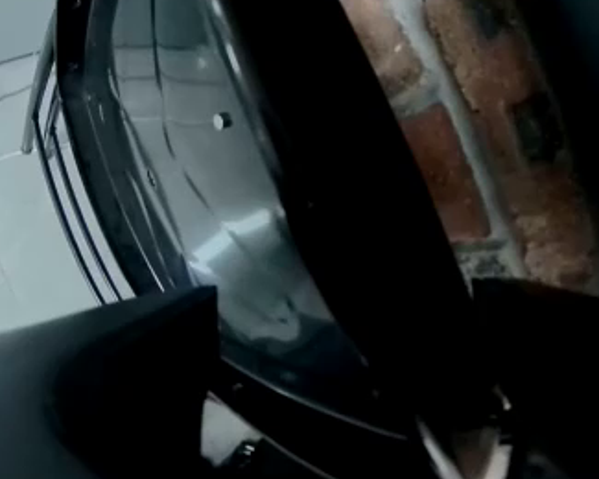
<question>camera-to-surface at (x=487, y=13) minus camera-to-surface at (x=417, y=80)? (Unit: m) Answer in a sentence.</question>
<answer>My estimate is -0.052 m.</answer>
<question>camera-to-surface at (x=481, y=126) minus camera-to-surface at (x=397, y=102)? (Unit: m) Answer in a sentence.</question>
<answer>My estimate is -0.027 m.</answer>
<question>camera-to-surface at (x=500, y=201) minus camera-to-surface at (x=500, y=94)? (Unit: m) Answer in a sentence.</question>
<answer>My estimate is 0.037 m.</answer>
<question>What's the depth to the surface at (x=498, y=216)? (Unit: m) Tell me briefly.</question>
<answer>Close to 0.157 m.</answer>
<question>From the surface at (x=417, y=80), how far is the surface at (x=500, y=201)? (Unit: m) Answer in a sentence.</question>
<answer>It's about 0.097 m.</answer>
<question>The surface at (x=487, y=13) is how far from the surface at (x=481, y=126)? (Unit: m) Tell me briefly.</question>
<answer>Roughly 0.066 m.</answer>
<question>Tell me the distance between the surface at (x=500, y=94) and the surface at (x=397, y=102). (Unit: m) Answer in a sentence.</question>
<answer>I get 0.067 m.</answer>
